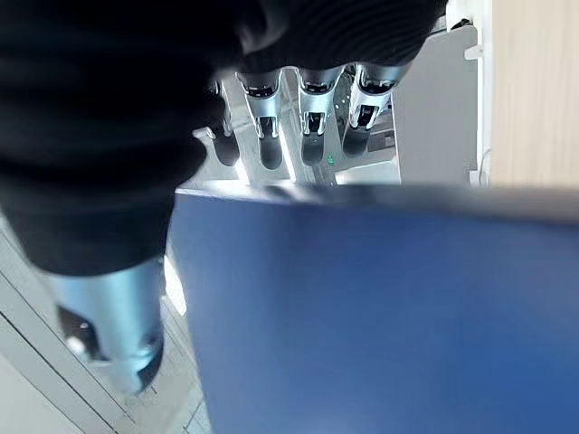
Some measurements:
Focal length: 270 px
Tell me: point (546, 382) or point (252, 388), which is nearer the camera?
Point (546, 382) is in front.
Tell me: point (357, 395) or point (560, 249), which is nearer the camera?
Point (560, 249) is in front.
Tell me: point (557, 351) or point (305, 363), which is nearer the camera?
Point (557, 351) is in front.
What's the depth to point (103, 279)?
I'd say 8.0 centimetres.
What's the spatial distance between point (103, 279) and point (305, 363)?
12.7 centimetres or so.
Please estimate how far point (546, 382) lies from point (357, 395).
Roughly 8.3 centimetres.
